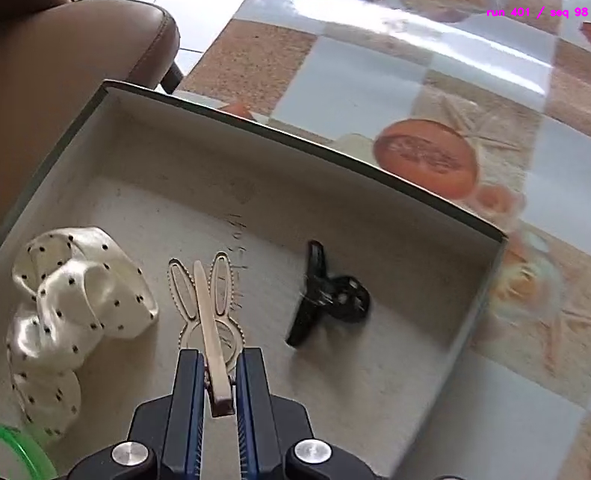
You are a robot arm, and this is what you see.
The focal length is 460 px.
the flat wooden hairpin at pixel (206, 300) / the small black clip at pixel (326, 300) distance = 5.7 centimeters
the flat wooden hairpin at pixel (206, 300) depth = 13.3 centimeters
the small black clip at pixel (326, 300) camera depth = 17.5 centimeters
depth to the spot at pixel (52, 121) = 44.1 centimeters
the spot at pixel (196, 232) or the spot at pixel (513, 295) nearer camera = The spot at pixel (513, 295)
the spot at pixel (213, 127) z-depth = 20.9 centimeters
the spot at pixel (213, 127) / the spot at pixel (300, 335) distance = 10.4 centimeters
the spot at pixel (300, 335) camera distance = 17.9 centimeters
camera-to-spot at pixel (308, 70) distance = 24.4 centimeters
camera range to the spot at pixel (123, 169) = 23.5 centimeters
